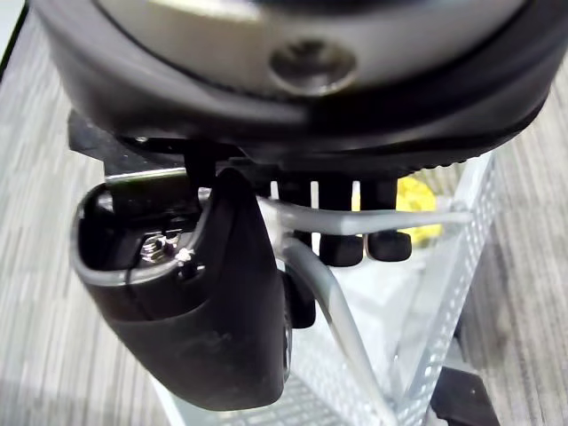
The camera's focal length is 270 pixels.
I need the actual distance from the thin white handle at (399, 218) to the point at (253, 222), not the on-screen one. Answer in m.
0.078
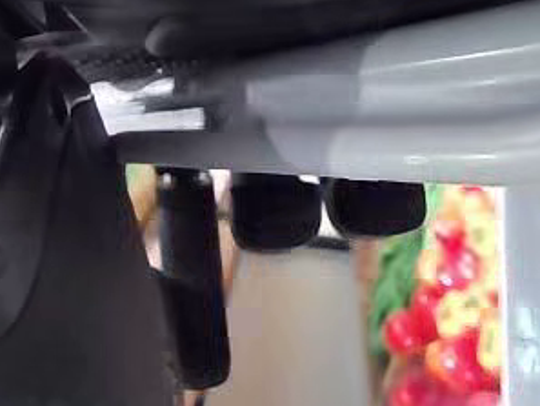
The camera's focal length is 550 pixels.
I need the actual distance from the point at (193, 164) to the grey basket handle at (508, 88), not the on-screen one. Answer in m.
0.042
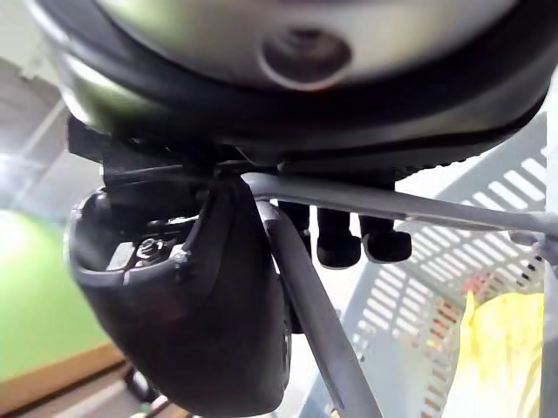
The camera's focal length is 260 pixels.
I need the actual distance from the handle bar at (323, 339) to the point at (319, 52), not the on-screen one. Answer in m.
0.071
